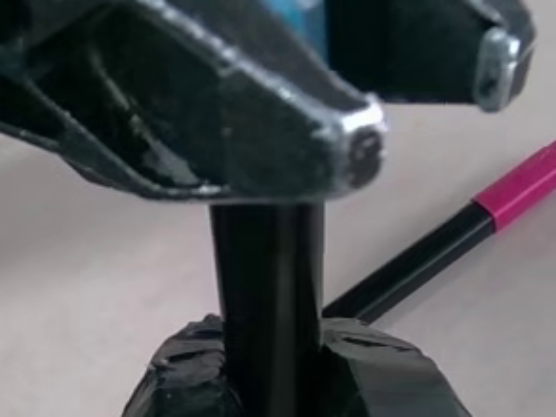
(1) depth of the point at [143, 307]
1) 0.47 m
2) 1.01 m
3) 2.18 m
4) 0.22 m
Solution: 4
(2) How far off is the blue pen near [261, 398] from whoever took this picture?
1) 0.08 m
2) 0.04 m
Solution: 1
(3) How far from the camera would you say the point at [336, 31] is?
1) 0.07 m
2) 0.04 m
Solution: 1
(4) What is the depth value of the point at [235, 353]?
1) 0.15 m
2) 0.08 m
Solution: 2
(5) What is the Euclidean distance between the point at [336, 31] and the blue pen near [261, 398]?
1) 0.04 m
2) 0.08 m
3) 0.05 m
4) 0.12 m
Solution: 1
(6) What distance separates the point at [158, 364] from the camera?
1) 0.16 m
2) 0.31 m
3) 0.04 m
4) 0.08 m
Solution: 4
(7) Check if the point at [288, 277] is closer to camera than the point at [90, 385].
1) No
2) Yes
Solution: 2
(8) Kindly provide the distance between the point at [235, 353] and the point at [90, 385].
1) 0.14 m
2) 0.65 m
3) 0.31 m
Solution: 1
